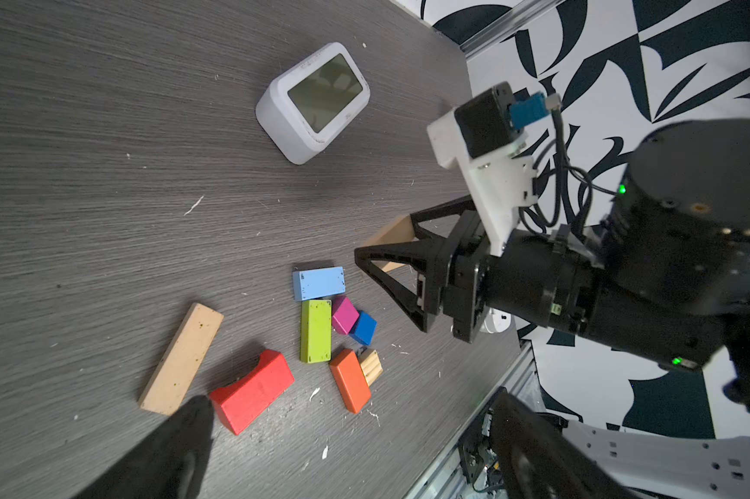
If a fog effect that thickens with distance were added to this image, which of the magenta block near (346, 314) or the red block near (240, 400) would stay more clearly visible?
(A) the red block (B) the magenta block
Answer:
(A)
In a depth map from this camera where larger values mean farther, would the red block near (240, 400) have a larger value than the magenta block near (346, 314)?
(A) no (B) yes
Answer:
(A)
